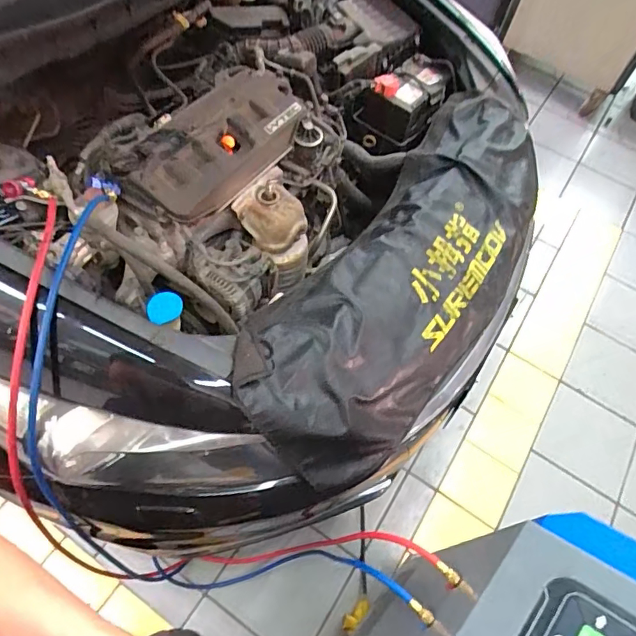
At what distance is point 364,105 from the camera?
1.314 m

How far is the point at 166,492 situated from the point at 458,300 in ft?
2.156

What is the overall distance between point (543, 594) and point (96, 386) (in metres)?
0.754

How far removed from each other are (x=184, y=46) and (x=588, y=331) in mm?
1774

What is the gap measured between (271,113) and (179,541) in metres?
0.912

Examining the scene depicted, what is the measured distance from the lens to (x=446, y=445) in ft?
5.349

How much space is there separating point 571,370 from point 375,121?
119.9 cm

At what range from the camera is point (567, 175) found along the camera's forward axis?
2.421 metres

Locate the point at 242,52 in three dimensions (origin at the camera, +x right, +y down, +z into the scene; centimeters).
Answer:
(-18.8, -66.5, 123.2)

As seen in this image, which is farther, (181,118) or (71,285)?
(181,118)

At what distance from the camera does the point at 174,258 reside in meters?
1.051

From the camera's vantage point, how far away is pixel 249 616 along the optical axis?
1.329 m

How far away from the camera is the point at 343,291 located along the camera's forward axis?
94.0cm

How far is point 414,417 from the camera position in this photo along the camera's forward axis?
1011mm

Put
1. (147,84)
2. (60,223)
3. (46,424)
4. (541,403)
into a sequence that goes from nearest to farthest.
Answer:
(46,424) → (60,223) → (147,84) → (541,403)

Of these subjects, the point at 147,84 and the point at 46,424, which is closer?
the point at 46,424

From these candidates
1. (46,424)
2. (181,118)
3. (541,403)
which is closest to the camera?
(46,424)

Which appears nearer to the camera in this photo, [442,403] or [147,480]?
[147,480]

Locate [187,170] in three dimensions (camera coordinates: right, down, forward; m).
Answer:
(-0.269, -0.303, 1.013)

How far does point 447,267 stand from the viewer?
1.018m

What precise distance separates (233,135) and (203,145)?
3.16 inches

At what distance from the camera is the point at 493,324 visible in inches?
45.97

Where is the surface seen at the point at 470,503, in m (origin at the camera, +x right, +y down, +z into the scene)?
(0.529, 0.642, 1.700)
